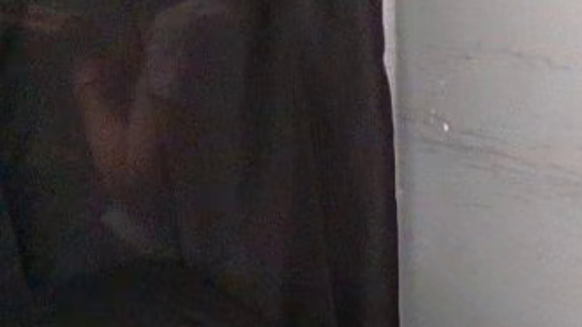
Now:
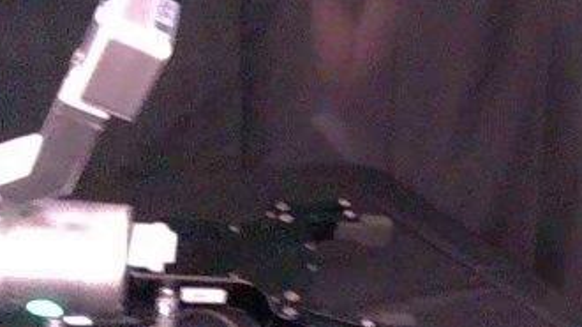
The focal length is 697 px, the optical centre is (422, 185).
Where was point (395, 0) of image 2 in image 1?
[157, 102]
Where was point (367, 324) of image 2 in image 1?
out of view
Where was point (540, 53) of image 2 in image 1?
[301, 130]
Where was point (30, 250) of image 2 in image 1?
out of view
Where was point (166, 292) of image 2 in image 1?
out of view
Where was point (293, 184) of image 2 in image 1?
[81, 293]
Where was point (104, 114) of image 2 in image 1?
out of view
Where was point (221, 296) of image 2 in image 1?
out of view
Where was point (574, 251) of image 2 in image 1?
[368, 299]
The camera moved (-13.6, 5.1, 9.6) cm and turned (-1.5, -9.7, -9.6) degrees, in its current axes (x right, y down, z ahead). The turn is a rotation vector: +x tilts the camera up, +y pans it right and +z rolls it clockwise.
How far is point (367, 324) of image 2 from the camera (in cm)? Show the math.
In image 1: out of view, so can't triangulate
Estimated depth ≈ 37.1 cm
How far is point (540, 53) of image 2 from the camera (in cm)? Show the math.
In image 1: (301, 130)
Lens distortion: small
Without the rotation = (301, 130) rotated by (1.5, 9.7, 9.6) degrees = (432, 103)
Parallax in x = 432 − 540 = -108 px
Pixels from centre = 432 − 422 = 10 px
Depth = (focal length × move right − pixels from centre × move ahead) / parallax = (697 × (-13.6) − 10 × 9.6) / (-108) = (-9479.2 − 96) / (-108) = -9575.2 / (-108) = 88.7 cm
